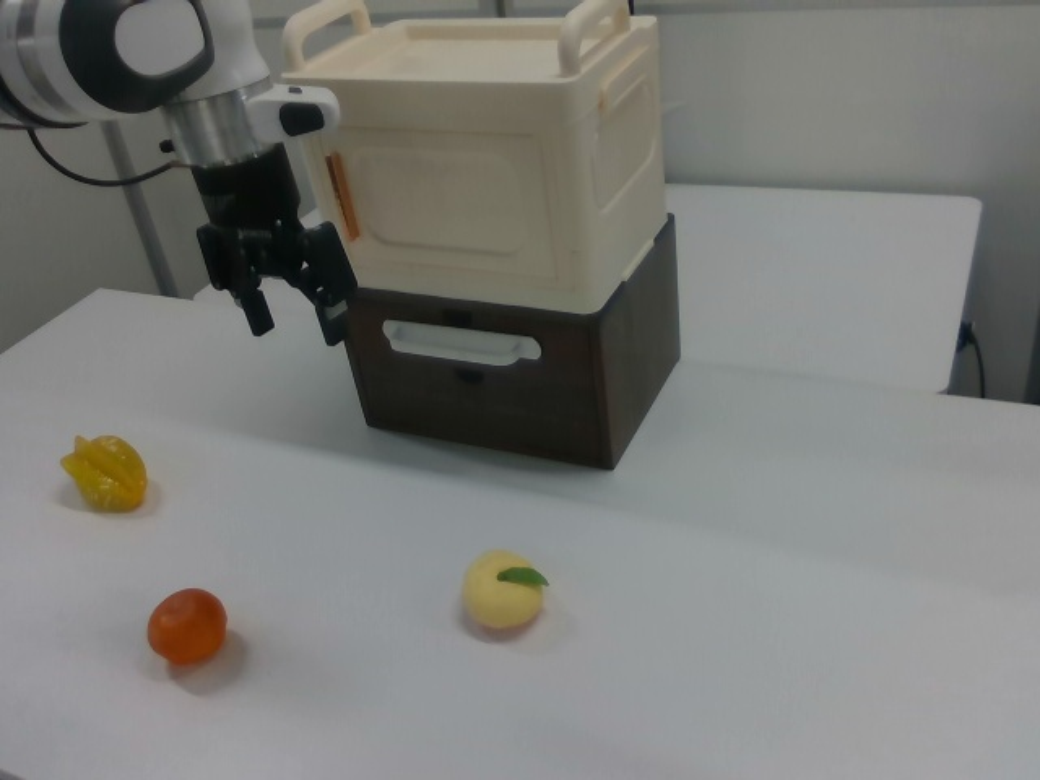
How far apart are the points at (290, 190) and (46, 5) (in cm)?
21.8
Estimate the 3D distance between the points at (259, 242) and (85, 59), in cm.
21.4
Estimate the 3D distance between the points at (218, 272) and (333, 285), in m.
0.135
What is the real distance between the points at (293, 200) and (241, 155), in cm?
5.5
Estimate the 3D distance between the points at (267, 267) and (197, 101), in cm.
14.9
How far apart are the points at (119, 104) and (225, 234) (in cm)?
18.9
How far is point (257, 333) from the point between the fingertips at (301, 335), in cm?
4.5
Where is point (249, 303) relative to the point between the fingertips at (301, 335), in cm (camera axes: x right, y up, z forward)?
-4.7, 2.9, 0.4
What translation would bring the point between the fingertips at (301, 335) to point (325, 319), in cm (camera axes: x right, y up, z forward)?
3.0, 1.1, -4.5
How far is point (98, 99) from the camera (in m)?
0.643
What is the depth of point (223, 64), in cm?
71.9
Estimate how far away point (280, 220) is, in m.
0.783
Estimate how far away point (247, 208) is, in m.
0.769
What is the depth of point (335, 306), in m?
0.816
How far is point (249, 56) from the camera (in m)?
0.737
